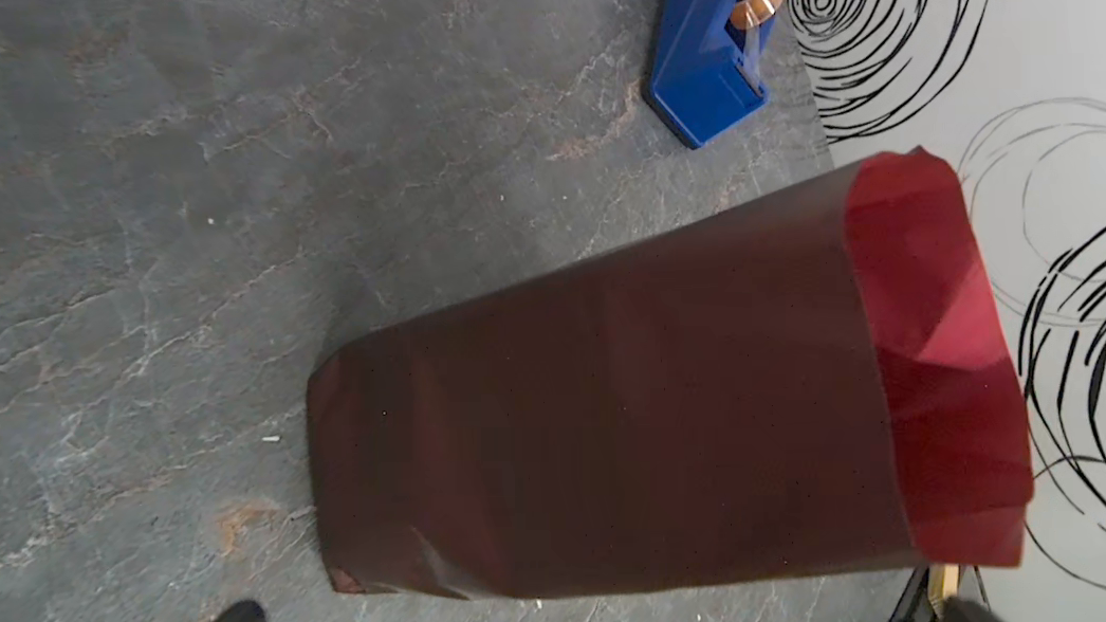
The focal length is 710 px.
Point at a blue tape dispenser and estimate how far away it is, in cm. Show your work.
Pixel: (708, 33)
Endpoints: (657, 23), (769, 38)
Span in the image = √((769 − 657)² + (38 − 23)²) = 113 px
True span ≈ 7.7 cm
Depth = focal length × true span / span in the image = 710 × 7.7 / 113 = 48.4 cm
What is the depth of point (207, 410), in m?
0.226
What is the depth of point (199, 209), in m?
0.241
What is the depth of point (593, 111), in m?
0.429
